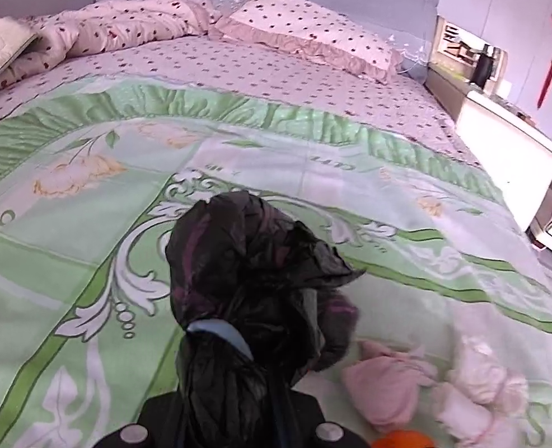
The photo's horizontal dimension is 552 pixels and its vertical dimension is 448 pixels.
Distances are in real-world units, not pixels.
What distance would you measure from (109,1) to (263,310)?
1.735 m

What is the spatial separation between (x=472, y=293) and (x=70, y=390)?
1.247 feet

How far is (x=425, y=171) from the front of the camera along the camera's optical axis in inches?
22.23

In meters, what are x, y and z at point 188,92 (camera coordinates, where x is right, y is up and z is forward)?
(-0.169, 0.276, 0.658)

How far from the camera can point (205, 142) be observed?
19.09 inches

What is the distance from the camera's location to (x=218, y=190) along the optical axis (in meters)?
0.386

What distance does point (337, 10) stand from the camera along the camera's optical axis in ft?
5.059

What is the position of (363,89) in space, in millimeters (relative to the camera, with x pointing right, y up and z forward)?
(305, 468, 1096)

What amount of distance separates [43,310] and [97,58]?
91.7cm

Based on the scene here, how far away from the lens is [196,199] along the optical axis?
0.366m

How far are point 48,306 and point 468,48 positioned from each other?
2.178 metres

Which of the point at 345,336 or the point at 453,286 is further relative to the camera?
the point at 453,286

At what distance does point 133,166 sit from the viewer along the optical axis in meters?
0.397

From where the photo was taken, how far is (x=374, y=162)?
53.8 centimetres

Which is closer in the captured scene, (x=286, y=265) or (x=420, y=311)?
(x=286, y=265)

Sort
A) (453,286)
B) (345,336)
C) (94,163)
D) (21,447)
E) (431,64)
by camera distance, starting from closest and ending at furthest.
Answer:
(21,447)
(345,336)
(453,286)
(94,163)
(431,64)

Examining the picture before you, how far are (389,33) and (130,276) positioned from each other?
1.818 m

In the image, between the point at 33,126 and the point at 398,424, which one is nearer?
the point at 398,424

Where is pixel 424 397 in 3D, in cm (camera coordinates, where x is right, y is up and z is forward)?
(10.8, -11.4, 20.2)

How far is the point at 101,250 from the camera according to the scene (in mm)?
275

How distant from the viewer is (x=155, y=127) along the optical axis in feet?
1.649

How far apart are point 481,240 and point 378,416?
0.336m

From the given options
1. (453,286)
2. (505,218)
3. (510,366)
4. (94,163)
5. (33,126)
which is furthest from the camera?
(505,218)
